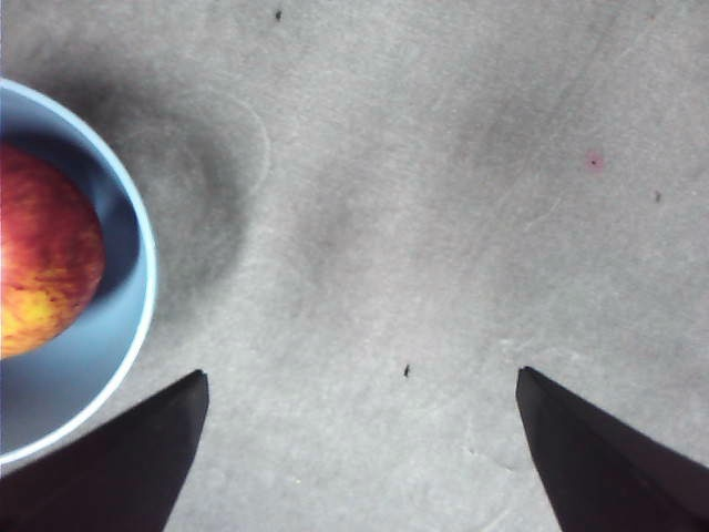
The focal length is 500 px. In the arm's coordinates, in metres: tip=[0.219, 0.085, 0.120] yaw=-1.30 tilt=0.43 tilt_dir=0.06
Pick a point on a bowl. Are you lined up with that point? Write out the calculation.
Bowl: at (55, 385)
Going straight down, the gripper lands at: (342, 341)
Gap right in the picture ~ -0.106 m
Gap up in the picture ~ -0.012 m
Picture right, in the arm's axes = (cos(yaw), sin(yaw)) = (cos(-1.30), sin(-1.30)) = (0.267, -0.964)
Picture up, in the arm's axes = (-sin(yaw), cos(yaw)) = (0.964, 0.267)
Move = gap right * picture right + gap up * picture up = -0.106 * (0.267, -0.964) + (-0.012) * (0.964, 0.267) = (-0.040, 0.099) m
New position = tip + move = (0.219, 0.085) + (-0.040, 0.099) = (0.179, 0.184) m
Length of the move = sqrt((-0.040)**2 + 0.099**2) = 0.107 m
Lined up (within 0.02 m)? 0.107 >= 0.02, so no
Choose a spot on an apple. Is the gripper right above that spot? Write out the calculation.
Apple: at (52, 263)
Going straight down, the gripper lands at: (342, 341)
Gap right in the picture ~ -0.091 m
Gap up in the picture ~ 0.030 m
Picture right, in the arm's axes = (cos(yaw), sin(yaw)) = (cos(-1.30), sin(-1.30)) = (0.267, -0.964)
Picture up, in the arm's axes = (-sin(yaw), cos(yaw)) = (0.964, 0.267)
Move = gap right * picture right + gap up * picture up = -0.091 * (0.267, -0.964) + 0.030 * (0.964, 0.267) = (0.005, 0.096) m
New position = tip + move = (0.219, 0.085) + (0.005, 0.096) = (0.224, 0.181) m
Length of the move = sqrt(0.005**2 + 0.096**2) = 0.096 m
Lined up (within 0.02 m)? 0.096 >= 0.02, so no
